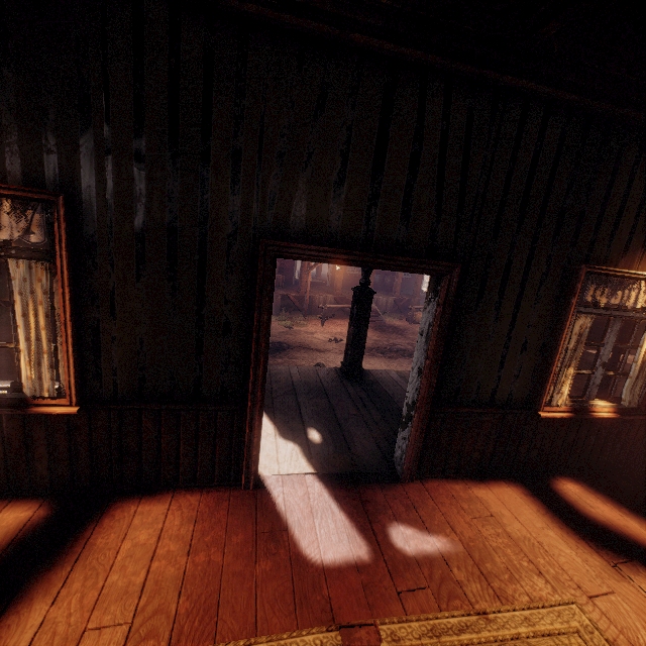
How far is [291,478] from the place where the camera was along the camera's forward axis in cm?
328

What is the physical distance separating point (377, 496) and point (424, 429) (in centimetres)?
81

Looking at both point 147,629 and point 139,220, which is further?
point 139,220

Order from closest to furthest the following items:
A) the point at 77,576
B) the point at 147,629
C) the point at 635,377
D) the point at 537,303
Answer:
the point at 147,629 < the point at 77,576 < the point at 537,303 < the point at 635,377

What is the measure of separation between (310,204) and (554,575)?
358cm

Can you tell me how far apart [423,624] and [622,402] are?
3.49 meters

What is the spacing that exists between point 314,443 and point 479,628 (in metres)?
2.15

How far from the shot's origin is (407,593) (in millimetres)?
2318

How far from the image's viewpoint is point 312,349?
10461mm

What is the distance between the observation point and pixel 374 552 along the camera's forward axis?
2.60 metres

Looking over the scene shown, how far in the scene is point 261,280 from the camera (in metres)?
2.60

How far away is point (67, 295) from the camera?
93.0 inches

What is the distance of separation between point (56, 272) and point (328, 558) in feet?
9.70

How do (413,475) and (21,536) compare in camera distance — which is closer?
(21,536)

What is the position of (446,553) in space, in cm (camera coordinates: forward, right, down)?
(267, 102, 191)

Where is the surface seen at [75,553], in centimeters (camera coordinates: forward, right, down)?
(230, -177, 164)

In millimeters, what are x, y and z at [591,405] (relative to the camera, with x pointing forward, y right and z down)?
(3727, 3104, 949)

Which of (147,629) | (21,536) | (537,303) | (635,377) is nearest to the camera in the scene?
(147,629)

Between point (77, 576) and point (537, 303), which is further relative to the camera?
point (537, 303)

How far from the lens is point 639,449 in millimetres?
4102

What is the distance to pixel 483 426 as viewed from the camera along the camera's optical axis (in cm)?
351

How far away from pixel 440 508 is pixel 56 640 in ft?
9.73

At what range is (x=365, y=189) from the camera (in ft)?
8.75
